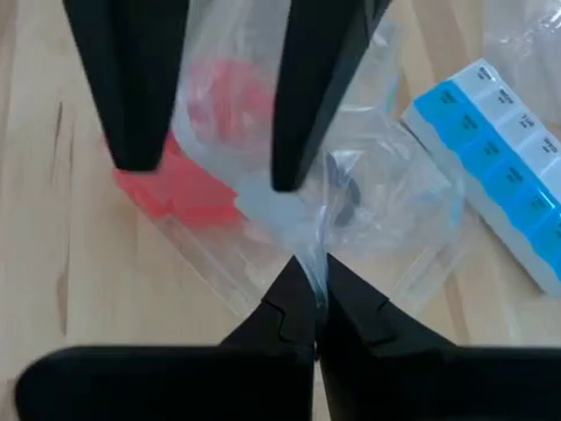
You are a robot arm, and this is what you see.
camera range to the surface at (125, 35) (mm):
71
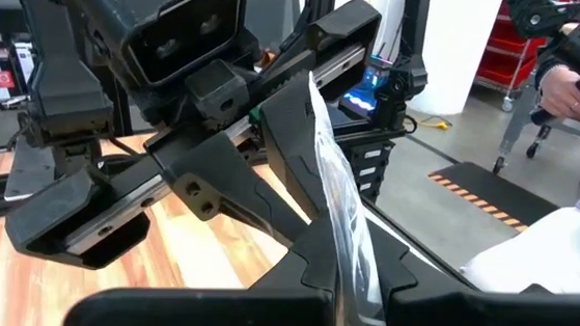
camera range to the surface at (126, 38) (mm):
111
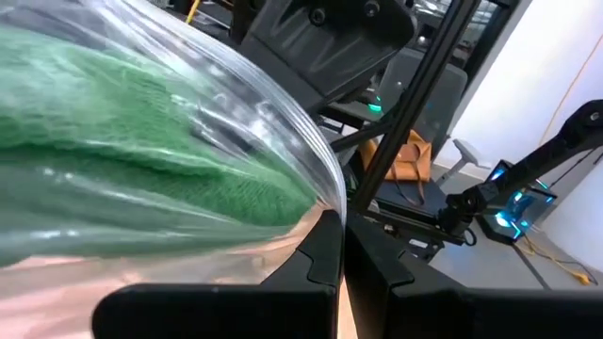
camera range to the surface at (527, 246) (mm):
2530
